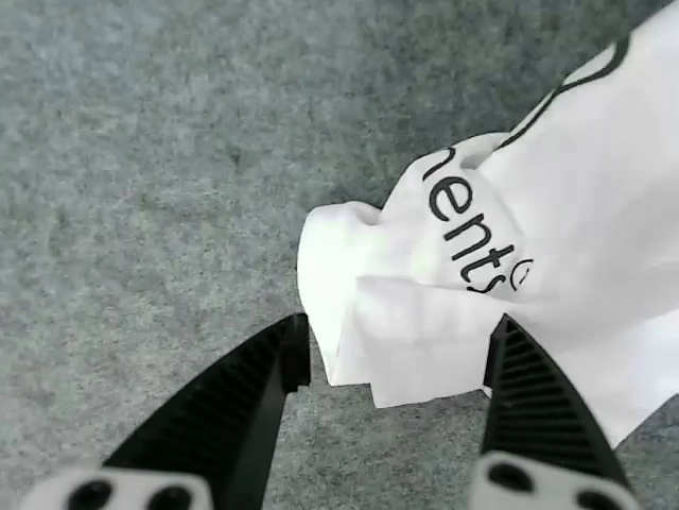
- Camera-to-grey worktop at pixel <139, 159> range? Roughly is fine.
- About 16 centimetres from the camera.
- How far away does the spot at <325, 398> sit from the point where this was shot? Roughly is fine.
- Somewhere near 20 centimetres.
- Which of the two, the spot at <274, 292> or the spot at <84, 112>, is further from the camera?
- Farther: the spot at <274, 292>
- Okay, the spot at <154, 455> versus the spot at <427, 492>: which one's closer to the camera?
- Going with the spot at <154, 455>.
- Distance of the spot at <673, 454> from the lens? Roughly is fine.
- About 21 centimetres.
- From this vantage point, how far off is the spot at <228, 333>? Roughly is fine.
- I'd estimate 19 centimetres.
